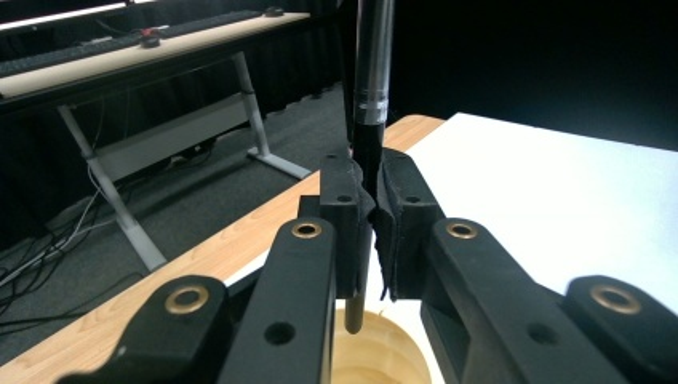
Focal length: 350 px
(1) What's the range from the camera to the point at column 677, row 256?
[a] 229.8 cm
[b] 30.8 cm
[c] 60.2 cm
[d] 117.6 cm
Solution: [b] 30.8 cm
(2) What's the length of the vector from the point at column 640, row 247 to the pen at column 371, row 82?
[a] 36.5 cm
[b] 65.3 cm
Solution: [a] 36.5 cm
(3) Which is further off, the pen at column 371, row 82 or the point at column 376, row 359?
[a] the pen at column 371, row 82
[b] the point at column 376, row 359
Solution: [b] the point at column 376, row 359
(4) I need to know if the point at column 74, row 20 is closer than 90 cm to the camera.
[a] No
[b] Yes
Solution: [a] No
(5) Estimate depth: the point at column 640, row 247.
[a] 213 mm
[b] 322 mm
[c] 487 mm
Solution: [b] 322 mm
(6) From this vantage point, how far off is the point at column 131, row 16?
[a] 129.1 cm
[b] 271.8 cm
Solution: [a] 129.1 cm
